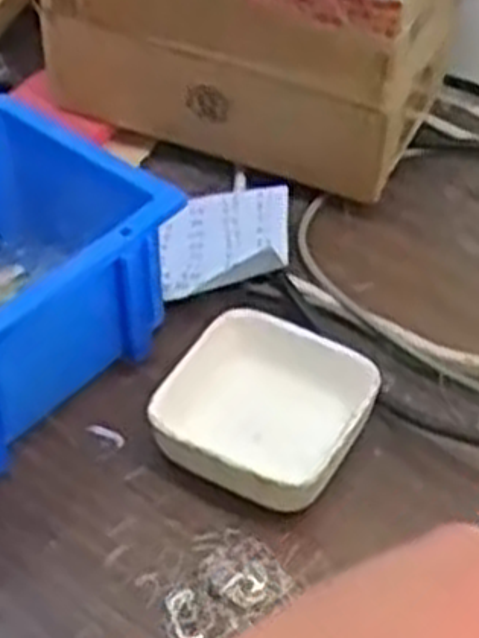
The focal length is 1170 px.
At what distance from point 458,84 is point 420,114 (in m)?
0.05

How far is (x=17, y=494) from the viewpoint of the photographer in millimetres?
504

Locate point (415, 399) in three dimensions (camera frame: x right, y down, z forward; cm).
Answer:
(8.3, 3.8, 54.6)

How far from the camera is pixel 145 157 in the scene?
0.68m

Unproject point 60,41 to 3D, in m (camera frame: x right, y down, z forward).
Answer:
(-0.095, -0.147, 0.638)

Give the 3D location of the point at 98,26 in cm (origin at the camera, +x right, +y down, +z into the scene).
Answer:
(-7.3, -15.1, 62.3)

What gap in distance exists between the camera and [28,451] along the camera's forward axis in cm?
51.9

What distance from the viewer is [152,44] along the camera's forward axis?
61.8 cm

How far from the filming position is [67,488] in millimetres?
506

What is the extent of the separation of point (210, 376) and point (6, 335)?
0.320 ft

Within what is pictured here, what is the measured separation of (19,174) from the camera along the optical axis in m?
0.59

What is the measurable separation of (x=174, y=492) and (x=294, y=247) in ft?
0.54

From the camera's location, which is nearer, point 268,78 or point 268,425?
point 268,425

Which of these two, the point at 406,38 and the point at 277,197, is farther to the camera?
the point at 277,197

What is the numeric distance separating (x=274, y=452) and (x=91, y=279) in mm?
110

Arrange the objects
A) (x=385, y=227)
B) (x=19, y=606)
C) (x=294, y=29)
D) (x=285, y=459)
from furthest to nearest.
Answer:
1. (x=385, y=227)
2. (x=294, y=29)
3. (x=285, y=459)
4. (x=19, y=606)

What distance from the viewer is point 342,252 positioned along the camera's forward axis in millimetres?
619

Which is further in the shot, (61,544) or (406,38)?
(406,38)

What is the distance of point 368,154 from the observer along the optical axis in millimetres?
604

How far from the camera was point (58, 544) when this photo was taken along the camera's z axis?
485 mm

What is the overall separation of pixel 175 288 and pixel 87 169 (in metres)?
0.07

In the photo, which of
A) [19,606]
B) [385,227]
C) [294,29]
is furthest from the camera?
[385,227]

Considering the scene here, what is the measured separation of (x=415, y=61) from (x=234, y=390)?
0.665 feet
